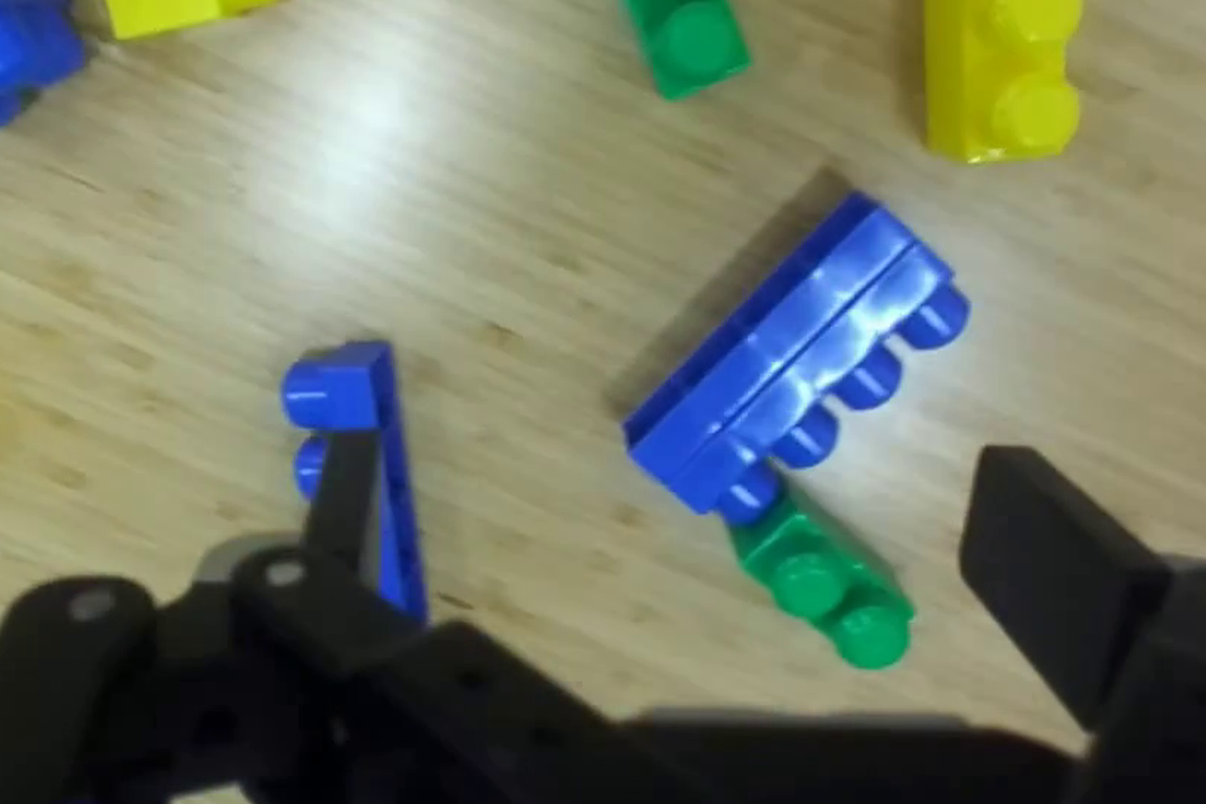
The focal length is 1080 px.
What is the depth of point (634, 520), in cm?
44.7
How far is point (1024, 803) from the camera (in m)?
0.087
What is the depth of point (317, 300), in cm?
42.6
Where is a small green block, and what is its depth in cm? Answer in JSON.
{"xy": [823, 581], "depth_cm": 38.8}
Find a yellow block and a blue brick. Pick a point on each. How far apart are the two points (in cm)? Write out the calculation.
Yellow block: at (993, 8), depth ~ 33.5 cm
Blue brick: at (792, 355), depth ~ 38.7 cm
Difference in the image plane ~ 11.8 cm
Depth difference = 38.7 - 33.5 = 5.2 cm
Distance = sqrt(difference in the image plane**2 + depth difference**2) = sqrt(11.8**2 + 5.2**2) = 12.9 cm
